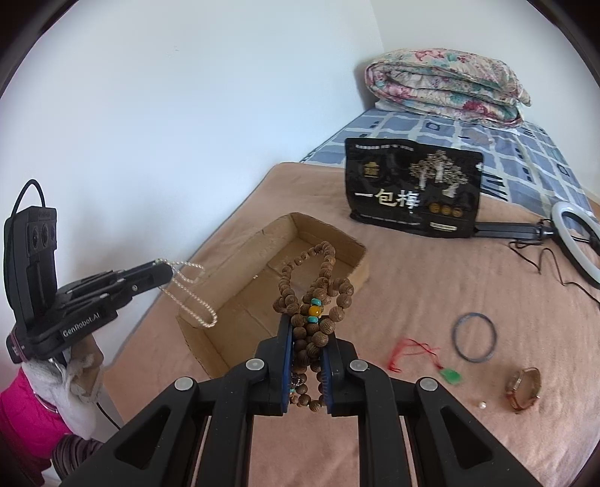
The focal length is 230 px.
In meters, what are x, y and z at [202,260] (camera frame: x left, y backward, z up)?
(0.215, -0.466, -0.001)

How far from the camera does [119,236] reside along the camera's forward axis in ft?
1.157

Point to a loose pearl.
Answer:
(482,405)

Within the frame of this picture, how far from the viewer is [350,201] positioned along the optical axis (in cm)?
40.2

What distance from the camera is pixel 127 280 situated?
0.471 ft

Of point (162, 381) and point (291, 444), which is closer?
point (291, 444)

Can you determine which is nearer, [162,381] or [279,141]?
[162,381]

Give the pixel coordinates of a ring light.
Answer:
(579, 240)

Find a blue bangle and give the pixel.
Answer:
(474, 343)

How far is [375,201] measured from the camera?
0.372m

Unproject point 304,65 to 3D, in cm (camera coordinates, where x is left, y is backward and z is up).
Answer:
(-0.7, -55.1, 63.1)

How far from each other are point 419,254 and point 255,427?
354 millimetres

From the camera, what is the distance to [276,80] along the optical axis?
0.506m

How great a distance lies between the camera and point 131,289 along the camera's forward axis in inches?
5.72

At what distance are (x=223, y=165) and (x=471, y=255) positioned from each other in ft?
1.811

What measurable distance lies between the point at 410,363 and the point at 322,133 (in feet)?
2.527

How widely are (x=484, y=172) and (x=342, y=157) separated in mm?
422

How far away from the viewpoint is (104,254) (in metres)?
0.333

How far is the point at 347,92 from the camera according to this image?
0.770 meters

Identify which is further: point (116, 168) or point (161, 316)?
point (161, 316)

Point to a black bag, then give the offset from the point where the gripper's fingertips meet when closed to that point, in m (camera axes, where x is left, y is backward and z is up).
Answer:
[413, 187], offset (-0.180, -0.205, 0.155)

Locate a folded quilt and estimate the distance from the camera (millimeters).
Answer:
(446, 86), 598 millimeters

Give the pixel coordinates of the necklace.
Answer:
[193,300]
